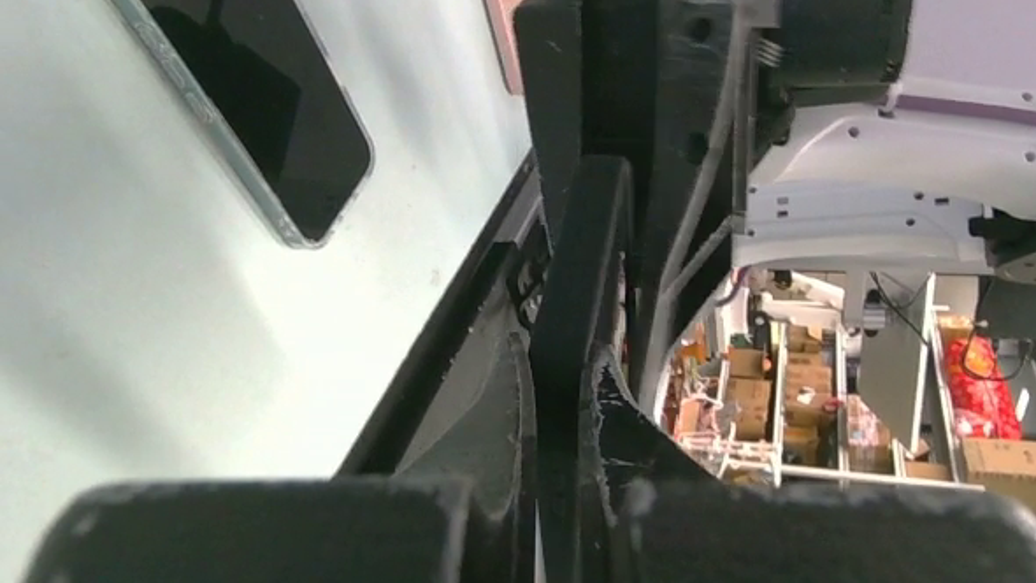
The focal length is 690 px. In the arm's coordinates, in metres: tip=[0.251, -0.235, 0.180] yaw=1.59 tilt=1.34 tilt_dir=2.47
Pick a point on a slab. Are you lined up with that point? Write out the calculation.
Slab: pixel (576, 355)
Where the gripper would land if lowered vertically: (34, 328)
Gap right in the image ~ -0.018 m (measured parallel to the ground, though from here the point appears right of the landing spot)
Gap up in the image ~ 0.003 m
Image right, in the arm's axes = (cos(yaw), sin(yaw)) = (cos(1.59), sin(1.59)) = (-0.019, 1.000)
Image up, in the arm's axes = (-sin(yaw), cos(yaw)) = (-1.000, -0.019)
Move = gap right * image right + gap up * image up = -0.018 * (-0.019, 1.000) + 0.003 * (-1.000, -0.019) = (-0.003, -0.018) m
New position = tip + move = (0.251, -0.235) + (-0.003, -0.018) = (0.248, -0.253) m
Length of the move = sqrt((-0.003)**2 + (-0.018)**2) = 0.018 m
Lined up (within 0.02 m)? 0.018 < 0.02, so yes
